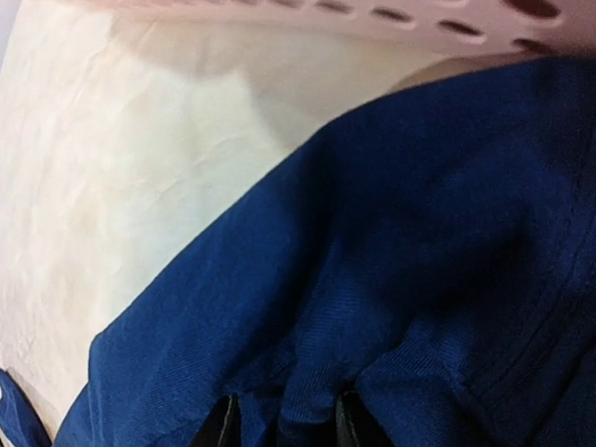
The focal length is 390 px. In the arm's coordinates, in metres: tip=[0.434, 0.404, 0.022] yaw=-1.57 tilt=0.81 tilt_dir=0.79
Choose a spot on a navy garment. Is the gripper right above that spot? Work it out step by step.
Navy garment: pixel (439, 259)
Going straight down, the gripper lands at: (295, 408)
Gap right in the picture ~ 0.037 m
Gap up in the picture ~ 0.040 m
Picture right, in the arm's axes = (cos(yaw), sin(yaw)) = (cos(-1.57), sin(-1.57)) = (0.001, -1.000)
Picture up, in the arm's axes = (-sin(yaw), cos(yaw)) = (1.000, 0.001)
Move = gap right * picture right + gap up * picture up = 0.037 * (0.001, -1.000) + 0.040 * (1.000, 0.001) = (0.040, -0.037) m
New position = tip + move = (0.434, 0.404) + (0.040, -0.037) = (0.474, 0.367) m
Distance to move = sqrt(0.040**2 + (-0.037)**2) = 0.054 m
Lined up (within 0.02 m)? 0.054 >= 0.02, so no
